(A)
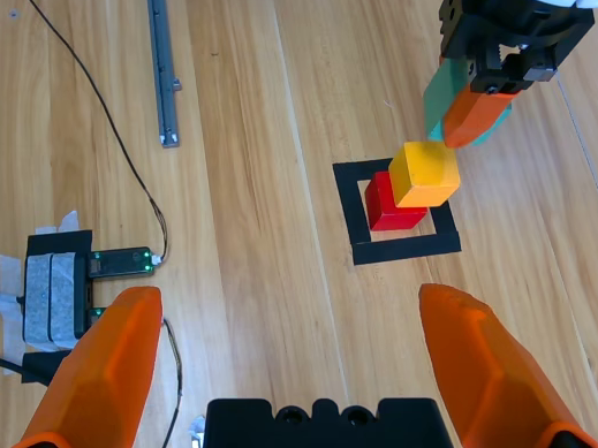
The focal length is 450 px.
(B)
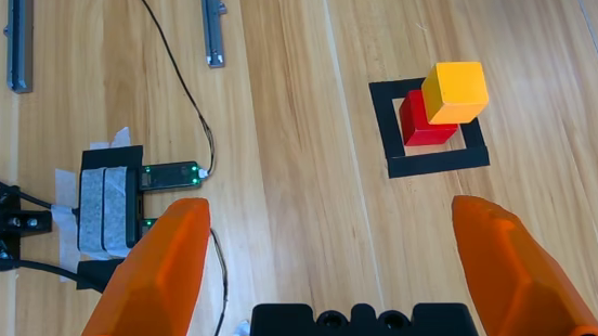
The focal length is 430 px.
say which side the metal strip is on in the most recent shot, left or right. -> left
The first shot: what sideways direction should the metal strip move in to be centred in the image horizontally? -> right
